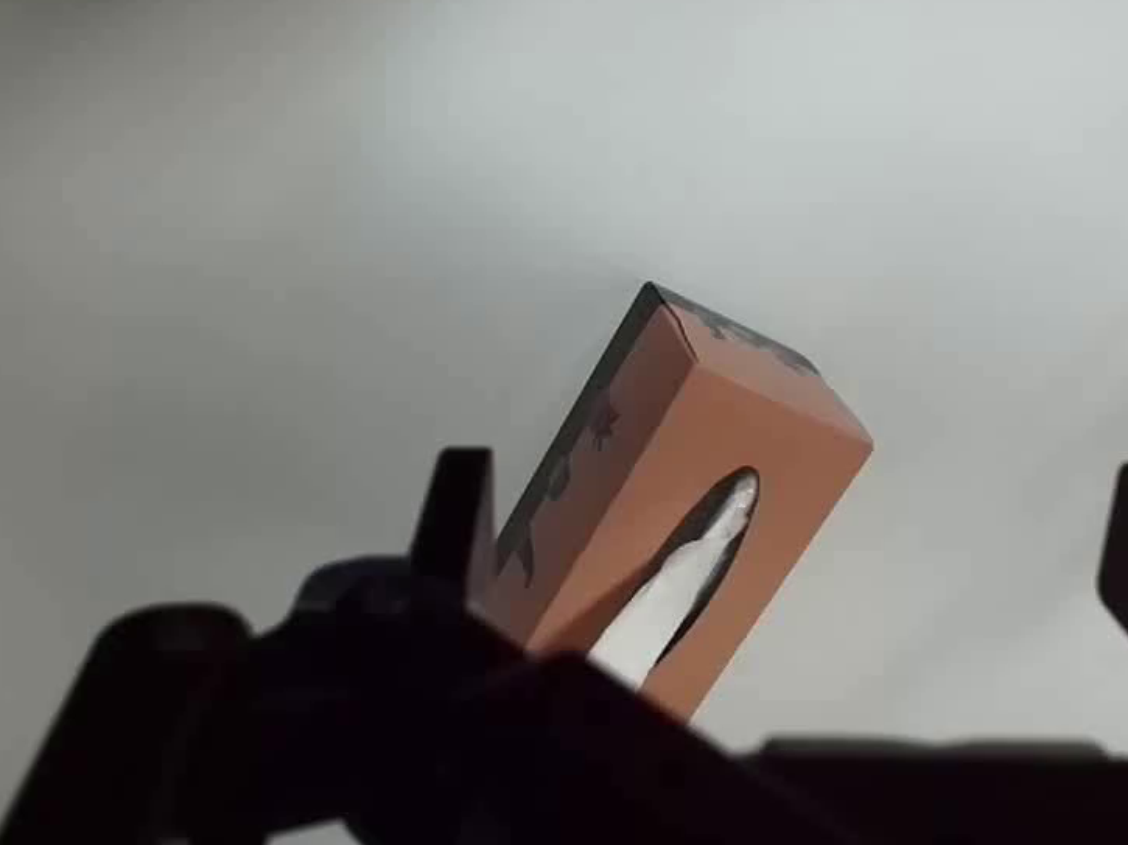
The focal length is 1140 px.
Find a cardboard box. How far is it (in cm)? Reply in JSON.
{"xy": [705, 405], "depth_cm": 57.9}
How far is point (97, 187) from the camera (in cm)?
60.3
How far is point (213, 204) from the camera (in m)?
0.617
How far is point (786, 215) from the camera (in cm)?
67.7
